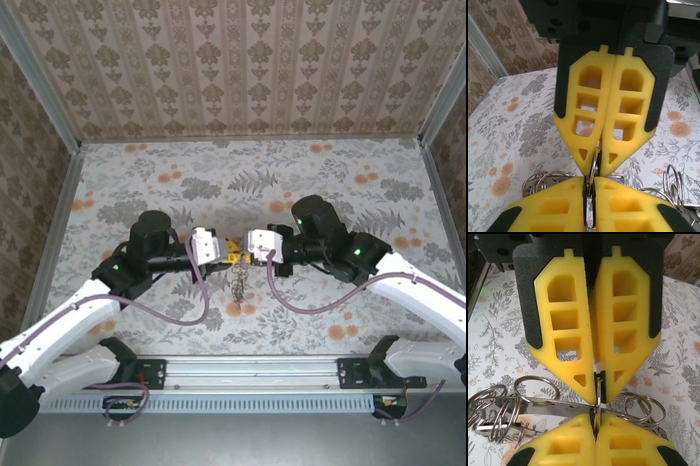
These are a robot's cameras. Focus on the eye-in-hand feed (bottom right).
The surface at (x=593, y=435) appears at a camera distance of 7 centimeters.
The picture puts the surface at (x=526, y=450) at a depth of 6 centimeters.
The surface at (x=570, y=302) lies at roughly 8 centimeters from the camera.
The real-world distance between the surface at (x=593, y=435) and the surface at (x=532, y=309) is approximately 5 centimeters.
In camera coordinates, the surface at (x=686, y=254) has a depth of 67 centimeters.
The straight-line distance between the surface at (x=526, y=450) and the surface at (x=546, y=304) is 5 centimeters.
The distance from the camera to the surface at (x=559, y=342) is 8 centimeters.
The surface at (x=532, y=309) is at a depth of 8 centimeters.
